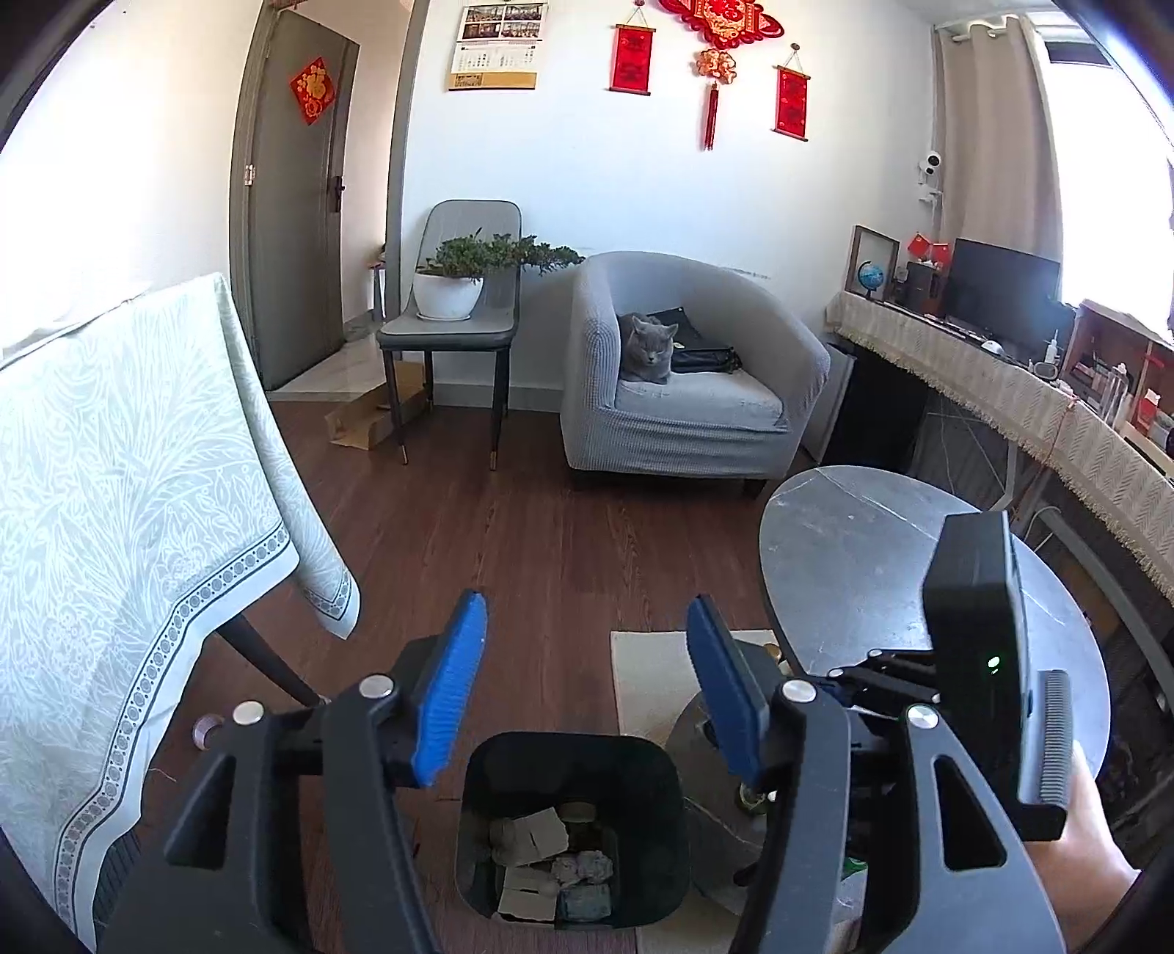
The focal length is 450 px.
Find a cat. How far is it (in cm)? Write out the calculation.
Pixel: (646, 353)
Edge pixels: (621, 346), (673, 351)
Apparent size = √((673 - 621)² + (351 - 346)²) = 52 px
Actual size ≈ 12.9 cm
Distance from the camera = focal length · actual size / apparent size = 450 · 12.9 / 52 = 111.6 cm
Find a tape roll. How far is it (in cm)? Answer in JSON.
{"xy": [577, 812], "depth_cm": 53.4}
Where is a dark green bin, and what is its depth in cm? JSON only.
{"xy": [580, 767], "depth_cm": 47.9}
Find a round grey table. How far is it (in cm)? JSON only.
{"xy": [866, 544], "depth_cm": 36.9}
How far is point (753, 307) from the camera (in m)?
1.295
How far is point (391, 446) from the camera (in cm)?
146.6
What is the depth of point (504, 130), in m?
1.218
